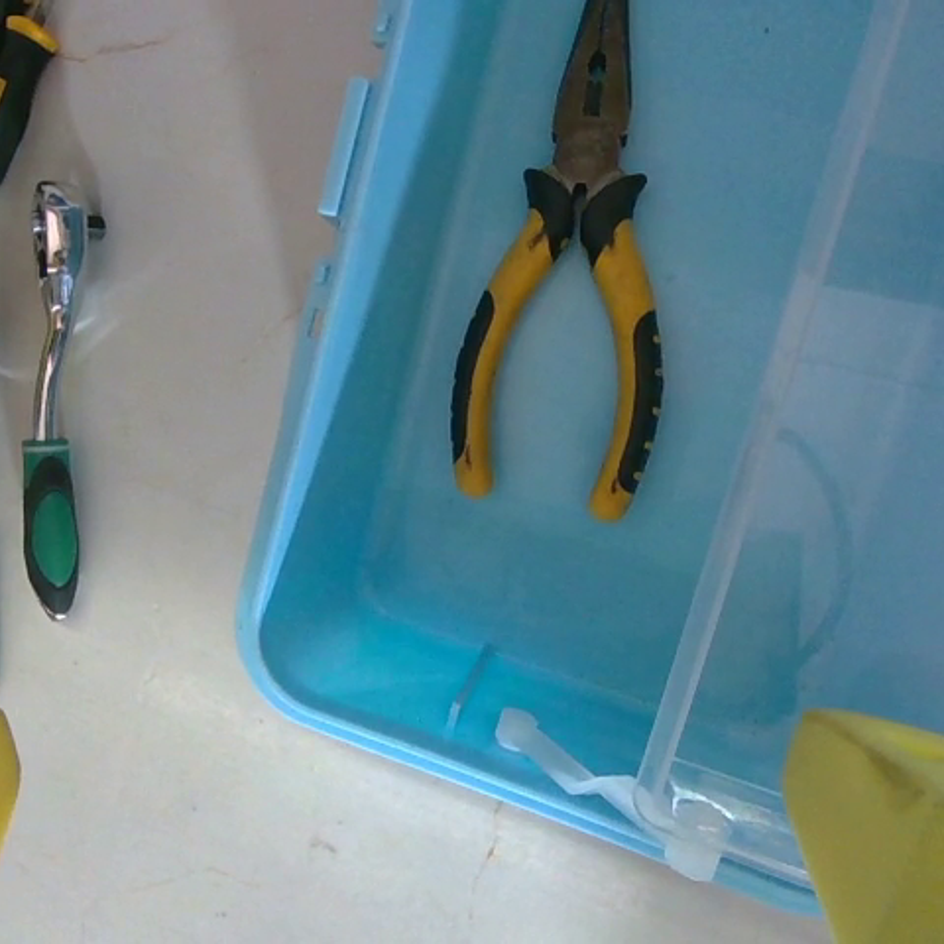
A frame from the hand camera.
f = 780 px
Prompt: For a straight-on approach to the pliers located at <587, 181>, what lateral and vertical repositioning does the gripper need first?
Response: Right 5.3 centimeters, up 4.8 centimeters.

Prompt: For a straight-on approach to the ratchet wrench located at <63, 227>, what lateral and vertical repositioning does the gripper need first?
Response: Left 11.3 centimeters, up 3.0 centimeters.

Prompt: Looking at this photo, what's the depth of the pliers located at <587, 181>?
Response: About 21.8 centimeters.

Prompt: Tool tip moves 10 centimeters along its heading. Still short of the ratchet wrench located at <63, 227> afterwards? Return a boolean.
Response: True

